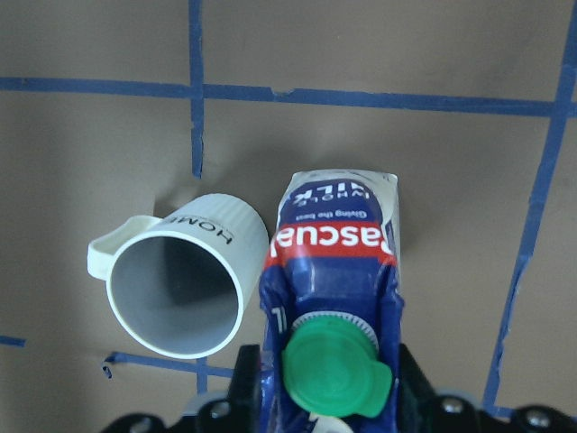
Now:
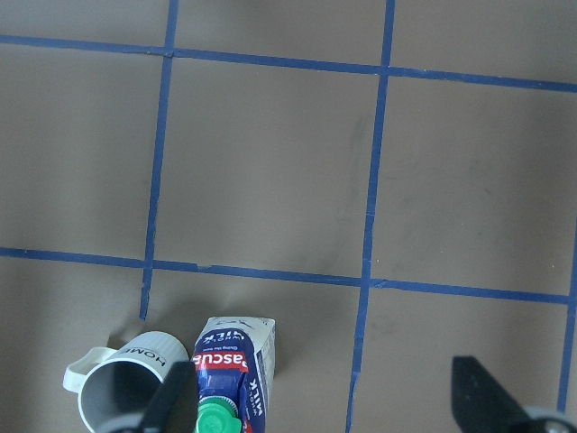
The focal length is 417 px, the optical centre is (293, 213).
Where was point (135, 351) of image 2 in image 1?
[185, 221]
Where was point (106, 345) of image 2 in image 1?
[152, 212]
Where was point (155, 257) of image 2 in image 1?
[206, 80]
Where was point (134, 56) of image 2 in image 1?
out of view
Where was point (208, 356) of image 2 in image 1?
[309, 231]
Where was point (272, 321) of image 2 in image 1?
[394, 177]
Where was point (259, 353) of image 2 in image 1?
[388, 225]
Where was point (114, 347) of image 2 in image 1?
[160, 216]
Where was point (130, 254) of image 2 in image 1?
[168, 77]
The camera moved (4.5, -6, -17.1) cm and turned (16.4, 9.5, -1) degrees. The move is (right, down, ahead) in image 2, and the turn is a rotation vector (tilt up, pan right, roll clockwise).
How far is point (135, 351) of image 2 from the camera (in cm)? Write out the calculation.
Match in image 1: (185, 221)
Lens distortion: small
Without the rotation = (185, 221) rotated by (-16.4, -9.5, 1) degrees = (98, 346)
Shift in x = 98 − 135 = -37 px
Pixels from centre = 98 − 293 = -195 px
Depth = (focal length × move right − pixels from centre × move ahead) ÷ shift = (417 × 4.5 − (-195) × (-17.1)) ÷ (-37) = (1876.5 − 3334.5) ÷ (-37) = -1458 ÷ (-37) = 39.4 cm
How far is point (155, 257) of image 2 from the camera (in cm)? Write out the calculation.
Match in image 1: (206, 80)
Lens distortion: small
Without the rotation = (206, 80) rotated by (-16.4, -9.5, 1) degrees = (138, 199)
Shift in y = 199 − 257 = -58 px
Pixels from centre = 199 − 213 = -14 px
Depth = (focal length × move down − pixels from centre × move ahead) ÷ shift = (417 × (-6) − (-14) × (-17.1)) ÷ (-58) = (-2502 − 239.4) ÷ (-58) = -2741.4 ÷ (-58) = 47.3 cm
